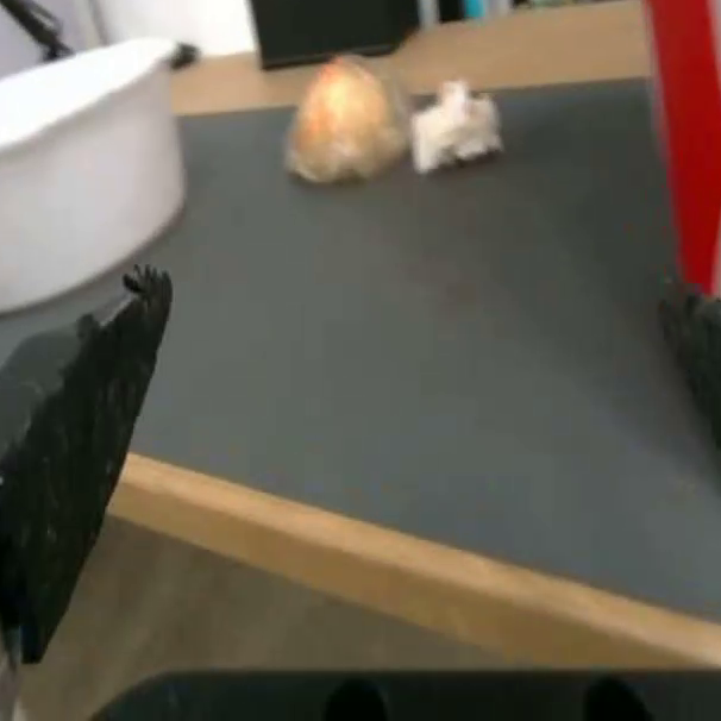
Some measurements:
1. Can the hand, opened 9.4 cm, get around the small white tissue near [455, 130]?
yes
